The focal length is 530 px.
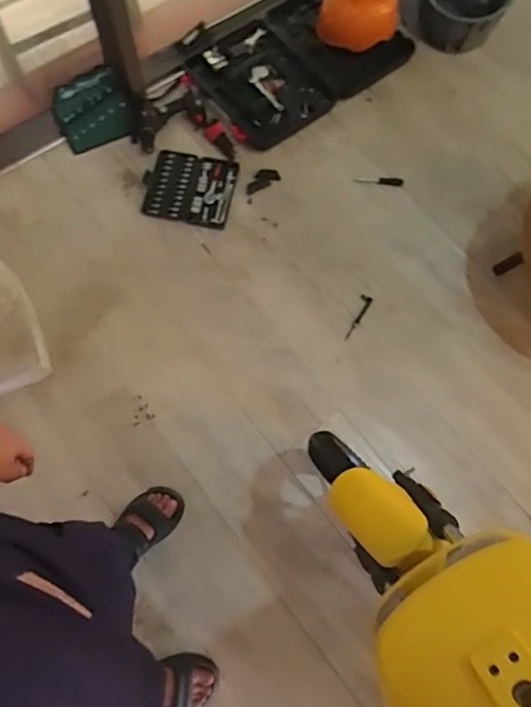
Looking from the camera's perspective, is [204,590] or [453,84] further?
[453,84]

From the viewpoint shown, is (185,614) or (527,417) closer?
(185,614)

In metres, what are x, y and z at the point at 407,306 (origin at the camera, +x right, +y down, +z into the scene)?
(0.383, -0.127, 1.438)

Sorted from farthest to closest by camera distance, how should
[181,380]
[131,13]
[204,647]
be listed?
[131,13], [181,380], [204,647]

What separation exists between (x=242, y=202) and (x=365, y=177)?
0.37m

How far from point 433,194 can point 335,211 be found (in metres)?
0.29

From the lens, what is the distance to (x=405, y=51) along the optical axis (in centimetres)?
165.1

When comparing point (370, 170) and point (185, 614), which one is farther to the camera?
point (370, 170)

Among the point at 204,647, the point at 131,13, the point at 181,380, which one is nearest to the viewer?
the point at 204,647

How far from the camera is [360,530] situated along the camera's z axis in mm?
917

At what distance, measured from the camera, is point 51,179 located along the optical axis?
145.8 cm

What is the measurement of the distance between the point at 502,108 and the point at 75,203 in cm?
126.1

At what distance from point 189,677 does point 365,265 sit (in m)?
1.08

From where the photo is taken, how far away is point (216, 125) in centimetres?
154.4

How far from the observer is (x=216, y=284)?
145.1 centimetres

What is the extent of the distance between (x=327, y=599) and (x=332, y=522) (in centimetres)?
16.8

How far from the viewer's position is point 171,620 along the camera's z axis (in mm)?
1197

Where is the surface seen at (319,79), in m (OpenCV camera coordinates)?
(0.166, -0.847, 1.649)

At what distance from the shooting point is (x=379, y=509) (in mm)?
914

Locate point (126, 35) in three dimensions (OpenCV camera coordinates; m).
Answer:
(-0.394, -0.904, 1.516)

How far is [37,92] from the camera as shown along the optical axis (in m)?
1.68

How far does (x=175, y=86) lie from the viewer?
5.151 feet

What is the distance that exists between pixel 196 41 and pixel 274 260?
723 millimetres
